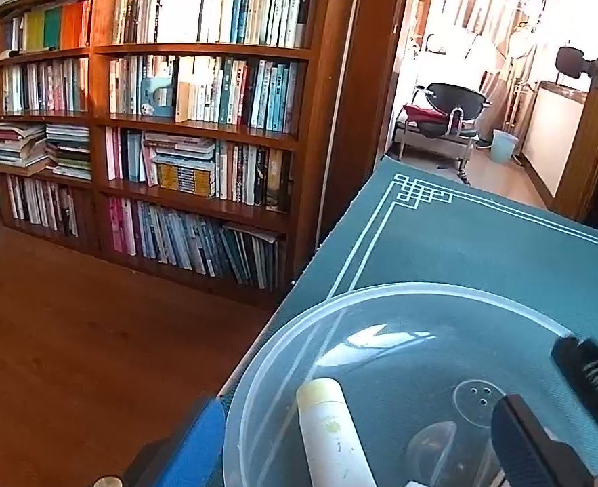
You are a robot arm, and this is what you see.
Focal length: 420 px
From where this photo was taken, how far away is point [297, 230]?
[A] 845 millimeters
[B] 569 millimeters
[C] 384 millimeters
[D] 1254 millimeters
[D]

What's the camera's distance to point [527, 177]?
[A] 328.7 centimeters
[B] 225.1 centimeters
[A]

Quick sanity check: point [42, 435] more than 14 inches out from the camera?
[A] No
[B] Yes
[B]

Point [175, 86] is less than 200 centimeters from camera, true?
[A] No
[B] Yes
[B]

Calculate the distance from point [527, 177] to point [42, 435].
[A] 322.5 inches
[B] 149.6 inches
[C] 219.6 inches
[B]

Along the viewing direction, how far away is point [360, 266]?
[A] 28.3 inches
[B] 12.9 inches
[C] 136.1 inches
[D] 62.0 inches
[B]

